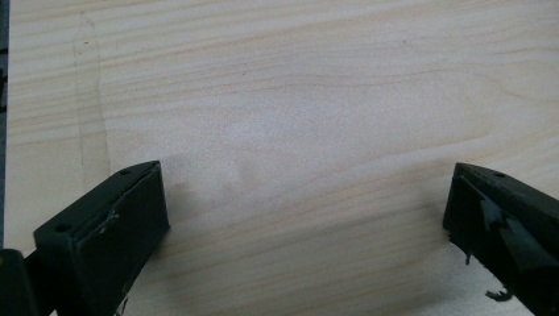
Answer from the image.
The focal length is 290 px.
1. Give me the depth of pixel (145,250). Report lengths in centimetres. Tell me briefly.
That's 7.4 cm.
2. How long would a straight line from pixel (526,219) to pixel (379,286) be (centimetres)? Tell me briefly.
I get 4.7 cm.
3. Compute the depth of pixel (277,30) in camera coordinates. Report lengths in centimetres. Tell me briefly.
Its depth is about 11.6 cm.
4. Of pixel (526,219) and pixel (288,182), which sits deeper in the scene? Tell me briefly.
That's pixel (288,182).
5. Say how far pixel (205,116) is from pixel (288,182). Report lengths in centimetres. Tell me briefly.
About 4.0 cm.
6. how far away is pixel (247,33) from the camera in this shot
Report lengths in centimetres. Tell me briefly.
The camera is 11.6 cm from pixel (247,33).
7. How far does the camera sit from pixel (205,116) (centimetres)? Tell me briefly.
Close to 10.7 cm.
